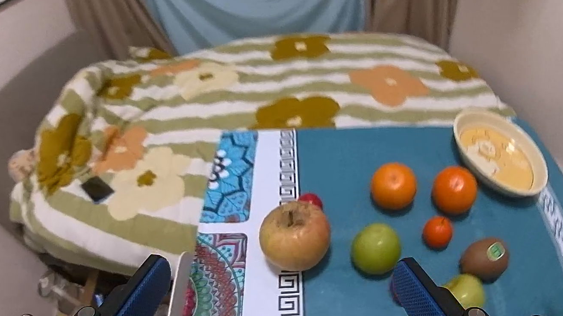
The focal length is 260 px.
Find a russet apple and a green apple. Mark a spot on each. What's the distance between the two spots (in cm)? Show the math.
Russet apple: pixel (295, 232), depth ≈ 24.3 cm
Green apple: pixel (375, 247), depth ≈ 24.0 cm
Difference across the image ≈ 8.1 cm
Depth difference = 24.3 - 24.0 = 0.3 cm
Distance = sqrt(difference across the image^2 + depth difference^2) = sqrt(8.1^2 + 0.3^2) = 8.1 cm
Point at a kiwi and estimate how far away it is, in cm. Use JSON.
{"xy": [485, 259], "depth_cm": 21.5}
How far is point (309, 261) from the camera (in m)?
0.247
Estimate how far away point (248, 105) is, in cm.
84.4
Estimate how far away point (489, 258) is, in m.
0.213
